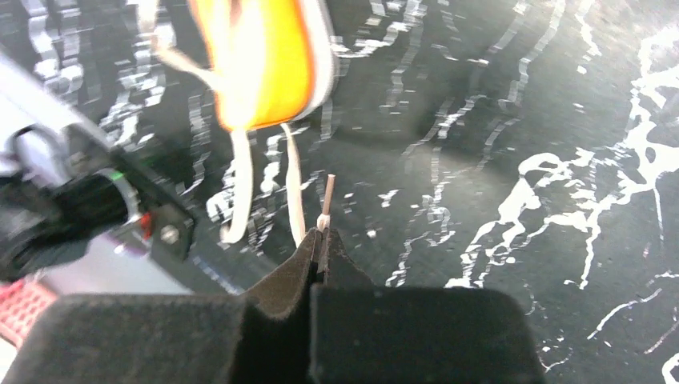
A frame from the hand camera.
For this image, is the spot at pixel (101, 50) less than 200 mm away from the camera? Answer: No.
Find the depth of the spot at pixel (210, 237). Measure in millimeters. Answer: 361 mm.
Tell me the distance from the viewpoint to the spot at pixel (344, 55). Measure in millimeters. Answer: 227 mm.
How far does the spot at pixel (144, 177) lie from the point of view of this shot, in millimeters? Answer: 369 mm.
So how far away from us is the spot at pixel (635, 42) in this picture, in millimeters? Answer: 164 mm.
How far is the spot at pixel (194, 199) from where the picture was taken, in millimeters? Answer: 349 mm.
